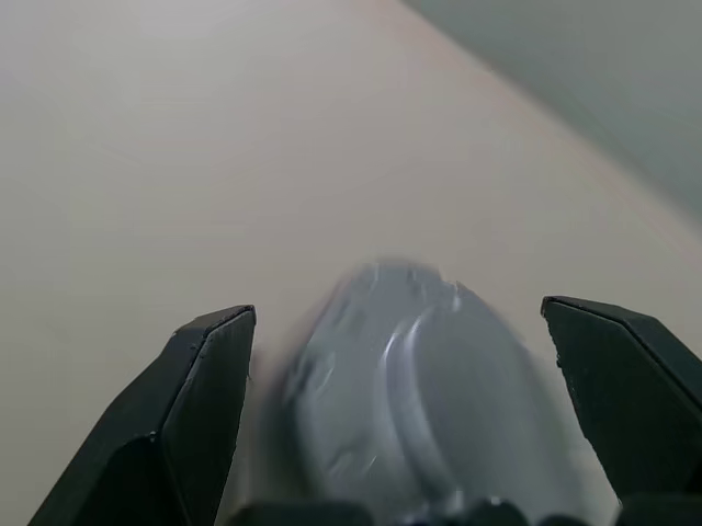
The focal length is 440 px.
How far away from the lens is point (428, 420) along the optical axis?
92 millimetres

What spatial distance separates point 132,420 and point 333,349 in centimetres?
5.0

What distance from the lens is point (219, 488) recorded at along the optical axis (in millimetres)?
77

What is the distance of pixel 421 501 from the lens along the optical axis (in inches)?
3.25

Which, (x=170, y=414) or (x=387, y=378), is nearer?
(x=170, y=414)

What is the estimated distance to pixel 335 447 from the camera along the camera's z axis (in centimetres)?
8.9

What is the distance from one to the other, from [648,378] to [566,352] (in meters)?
0.03

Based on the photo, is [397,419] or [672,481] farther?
[397,419]

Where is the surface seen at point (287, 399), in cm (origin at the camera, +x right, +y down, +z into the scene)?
(-1.4, 3.0, 9.6)

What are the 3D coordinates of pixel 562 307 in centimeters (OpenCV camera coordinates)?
(4.9, 1.0, 9.9)

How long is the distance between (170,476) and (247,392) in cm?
3.6

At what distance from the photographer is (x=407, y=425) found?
0.09 meters

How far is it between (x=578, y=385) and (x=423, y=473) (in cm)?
3.6

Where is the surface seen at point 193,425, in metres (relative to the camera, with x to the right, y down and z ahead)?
(-0.025, 0.025, 0.067)

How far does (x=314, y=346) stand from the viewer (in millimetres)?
107

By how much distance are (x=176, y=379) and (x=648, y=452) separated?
0.07 meters

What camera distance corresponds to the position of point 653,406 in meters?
0.07

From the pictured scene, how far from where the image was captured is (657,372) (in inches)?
2.59

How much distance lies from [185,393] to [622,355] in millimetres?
73

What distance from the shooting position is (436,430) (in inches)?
3.63

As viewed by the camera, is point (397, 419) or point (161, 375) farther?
point (397, 419)
